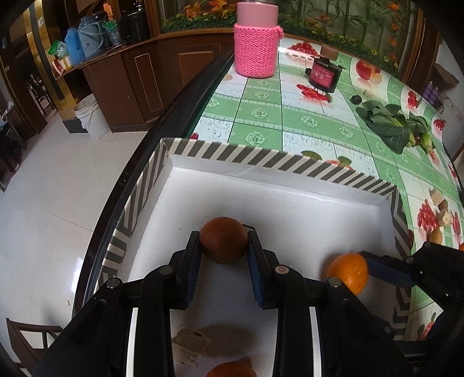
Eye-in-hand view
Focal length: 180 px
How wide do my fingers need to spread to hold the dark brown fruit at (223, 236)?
2.9 centimeters
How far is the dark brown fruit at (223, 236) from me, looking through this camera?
10.1 centimeters
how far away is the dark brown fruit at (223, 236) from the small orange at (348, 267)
8.6 centimeters
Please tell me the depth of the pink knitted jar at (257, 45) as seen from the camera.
21.2 centimeters
